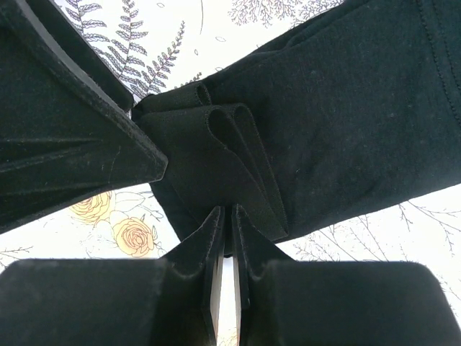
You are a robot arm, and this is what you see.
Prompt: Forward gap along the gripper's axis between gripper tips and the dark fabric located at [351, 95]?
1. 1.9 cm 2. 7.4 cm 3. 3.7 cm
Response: 3

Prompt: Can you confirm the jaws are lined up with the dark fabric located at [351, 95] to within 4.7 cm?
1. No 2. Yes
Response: 1

